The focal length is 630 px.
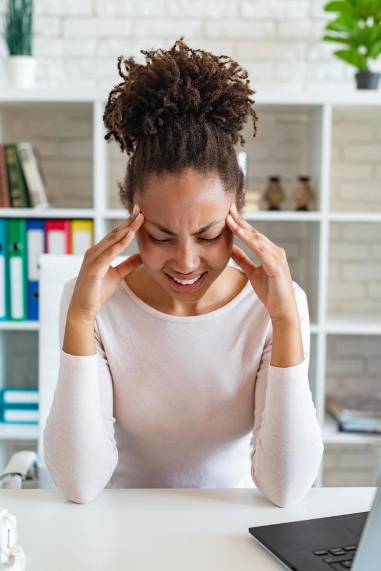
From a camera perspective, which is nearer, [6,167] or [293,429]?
[293,429]

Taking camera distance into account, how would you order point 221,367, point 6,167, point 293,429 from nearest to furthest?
point 293,429 → point 221,367 → point 6,167

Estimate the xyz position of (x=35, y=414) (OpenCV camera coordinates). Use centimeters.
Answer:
(-57, 47, 232)

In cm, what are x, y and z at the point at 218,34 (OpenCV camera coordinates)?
(11, -96, 242)

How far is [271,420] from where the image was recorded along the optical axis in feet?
3.46

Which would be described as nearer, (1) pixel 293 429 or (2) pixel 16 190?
(1) pixel 293 429

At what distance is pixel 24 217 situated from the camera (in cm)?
227

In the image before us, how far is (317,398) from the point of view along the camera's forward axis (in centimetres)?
222

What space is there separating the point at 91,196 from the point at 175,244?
1504 millimetres

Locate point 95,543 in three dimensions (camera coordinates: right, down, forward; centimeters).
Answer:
(-12, 33, 80)

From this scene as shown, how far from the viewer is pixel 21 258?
2246mm

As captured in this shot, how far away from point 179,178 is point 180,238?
0.34 ft

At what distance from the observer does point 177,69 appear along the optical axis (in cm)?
111

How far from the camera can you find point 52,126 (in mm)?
2510

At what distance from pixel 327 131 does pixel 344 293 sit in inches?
27.4

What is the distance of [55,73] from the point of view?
245cm

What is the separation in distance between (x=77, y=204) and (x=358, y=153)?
1140 millimetres

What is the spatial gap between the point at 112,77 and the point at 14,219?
69cm

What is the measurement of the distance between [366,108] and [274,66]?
407mm

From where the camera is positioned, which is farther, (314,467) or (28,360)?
(28,360)

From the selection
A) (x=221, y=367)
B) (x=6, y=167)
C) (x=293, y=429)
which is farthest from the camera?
(x=6, y=167)

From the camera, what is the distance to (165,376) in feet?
4.05

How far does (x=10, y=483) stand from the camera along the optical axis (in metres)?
1.20
